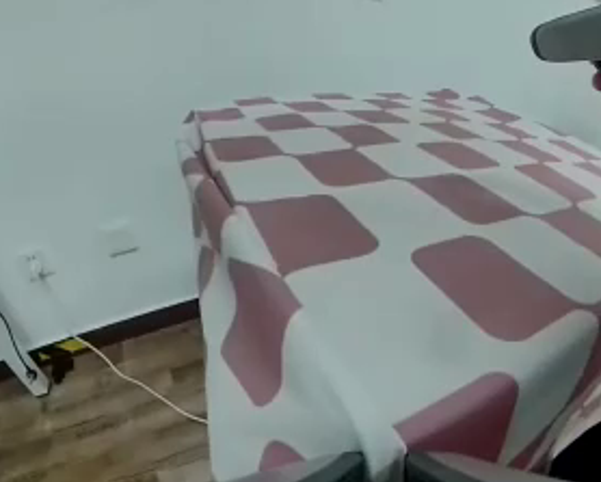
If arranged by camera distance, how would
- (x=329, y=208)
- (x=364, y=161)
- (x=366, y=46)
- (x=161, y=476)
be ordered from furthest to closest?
1. (x=366, y=46)
2. (x=161, y=476)
3. (x=364, y=161)
4. (x=329, y=208)

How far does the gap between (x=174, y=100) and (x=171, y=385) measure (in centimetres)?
77.2

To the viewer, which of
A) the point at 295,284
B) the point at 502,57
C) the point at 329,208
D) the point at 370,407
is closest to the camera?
the point at 370,407

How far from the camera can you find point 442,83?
1.047m

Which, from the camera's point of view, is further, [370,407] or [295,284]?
[295,284]

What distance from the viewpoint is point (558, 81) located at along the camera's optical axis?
119.7 cm

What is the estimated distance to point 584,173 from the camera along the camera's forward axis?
0.304 metres

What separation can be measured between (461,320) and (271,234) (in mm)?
115

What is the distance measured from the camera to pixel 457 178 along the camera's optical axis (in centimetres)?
26.3

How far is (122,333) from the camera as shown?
104.2 cm

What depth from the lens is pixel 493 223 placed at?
0.199 metres

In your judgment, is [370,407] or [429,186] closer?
[370,407]

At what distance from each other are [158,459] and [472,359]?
88.7cm

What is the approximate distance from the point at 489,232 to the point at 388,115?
0.325 m

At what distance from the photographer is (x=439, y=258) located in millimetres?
168

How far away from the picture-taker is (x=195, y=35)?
2.513 ft

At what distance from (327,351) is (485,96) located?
1.379 metres

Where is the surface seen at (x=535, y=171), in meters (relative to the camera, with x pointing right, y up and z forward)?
(0.245, 0.084, 0.292)

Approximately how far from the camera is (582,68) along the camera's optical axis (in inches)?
47.17

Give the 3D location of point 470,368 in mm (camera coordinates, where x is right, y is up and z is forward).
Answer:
(69, -52, 114)

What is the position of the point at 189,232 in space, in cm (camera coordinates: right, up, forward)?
(-33.7, 3.0, 100.3)

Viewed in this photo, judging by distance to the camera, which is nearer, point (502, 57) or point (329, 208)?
point (329, 208)

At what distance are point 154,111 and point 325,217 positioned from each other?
791mm
